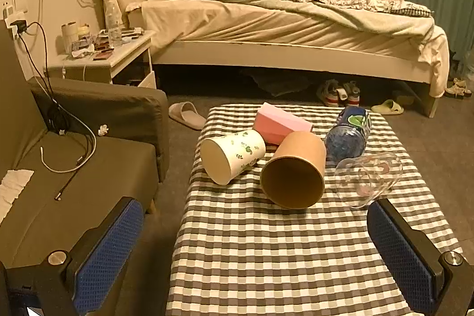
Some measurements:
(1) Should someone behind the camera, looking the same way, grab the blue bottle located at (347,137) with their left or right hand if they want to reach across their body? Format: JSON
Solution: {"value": "left"}
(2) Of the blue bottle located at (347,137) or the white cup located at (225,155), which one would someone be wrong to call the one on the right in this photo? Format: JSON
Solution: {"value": "the white cup"}
